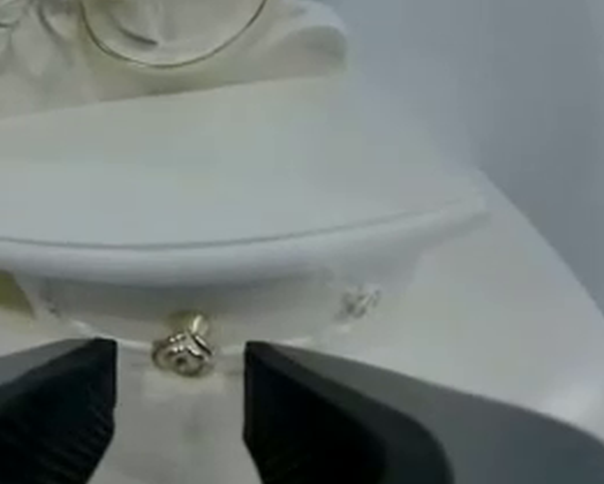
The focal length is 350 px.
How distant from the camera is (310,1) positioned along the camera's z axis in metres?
0.188

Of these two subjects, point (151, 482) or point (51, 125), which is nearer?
point (151, 482)

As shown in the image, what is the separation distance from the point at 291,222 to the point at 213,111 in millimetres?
95

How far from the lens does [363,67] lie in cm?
22.6

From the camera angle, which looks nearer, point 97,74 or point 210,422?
point 210,422

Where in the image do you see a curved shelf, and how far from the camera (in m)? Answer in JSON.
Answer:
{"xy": [107, 213], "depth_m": 0.095}

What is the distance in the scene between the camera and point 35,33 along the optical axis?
0.462ft

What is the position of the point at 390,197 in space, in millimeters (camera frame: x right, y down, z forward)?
(26, -12, 105)

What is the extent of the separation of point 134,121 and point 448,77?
21.6 centimetres

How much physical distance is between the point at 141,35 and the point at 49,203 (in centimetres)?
12.0

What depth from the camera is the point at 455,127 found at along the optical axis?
0.871 ft

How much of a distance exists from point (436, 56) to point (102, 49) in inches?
8.69

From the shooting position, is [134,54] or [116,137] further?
[134,54]

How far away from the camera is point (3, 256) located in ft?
0.274

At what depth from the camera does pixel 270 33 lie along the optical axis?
0.170 meters

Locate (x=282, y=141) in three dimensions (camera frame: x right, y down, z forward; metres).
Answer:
(-0.006, -0.039, 0.134)

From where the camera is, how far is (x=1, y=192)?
103 mm

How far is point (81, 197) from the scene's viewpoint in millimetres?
102
